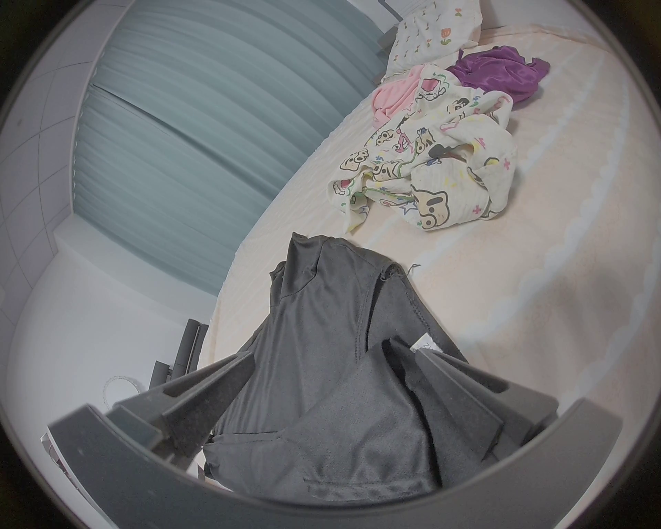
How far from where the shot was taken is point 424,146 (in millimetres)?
169

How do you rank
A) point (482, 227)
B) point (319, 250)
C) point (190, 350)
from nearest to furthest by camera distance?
1. point (482, 227)
2. point (319, 250)
3. point (190, 350)

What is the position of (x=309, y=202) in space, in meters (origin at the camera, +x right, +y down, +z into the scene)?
(-0.060, -0.184, 0.509)

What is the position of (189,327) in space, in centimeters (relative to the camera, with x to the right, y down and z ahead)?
(-176.4, 78.0, 180.7)

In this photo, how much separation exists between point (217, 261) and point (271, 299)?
209.2 centimetres

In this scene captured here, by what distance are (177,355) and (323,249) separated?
2368 mm

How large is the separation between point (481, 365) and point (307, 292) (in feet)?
0.78

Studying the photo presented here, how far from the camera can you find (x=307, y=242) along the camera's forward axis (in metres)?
0.33

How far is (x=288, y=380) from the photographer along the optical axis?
0.699 feet

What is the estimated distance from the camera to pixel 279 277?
342mm

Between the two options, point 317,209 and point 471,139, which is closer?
point 471,139

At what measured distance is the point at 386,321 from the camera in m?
0.16

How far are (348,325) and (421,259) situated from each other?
102mm

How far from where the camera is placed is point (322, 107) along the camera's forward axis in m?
1.07

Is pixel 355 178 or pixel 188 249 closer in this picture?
pixel 355 178

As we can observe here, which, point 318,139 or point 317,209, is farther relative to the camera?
point 318,139

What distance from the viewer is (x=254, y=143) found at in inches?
46.82

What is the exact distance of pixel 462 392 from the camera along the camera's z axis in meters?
0.05

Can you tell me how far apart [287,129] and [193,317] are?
7.971ft

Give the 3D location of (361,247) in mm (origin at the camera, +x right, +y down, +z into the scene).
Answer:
(41, -22, 228)

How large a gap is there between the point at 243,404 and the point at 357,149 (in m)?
0.65

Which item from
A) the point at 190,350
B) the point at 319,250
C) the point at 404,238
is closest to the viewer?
the point at 404,238

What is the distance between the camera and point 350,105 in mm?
1080
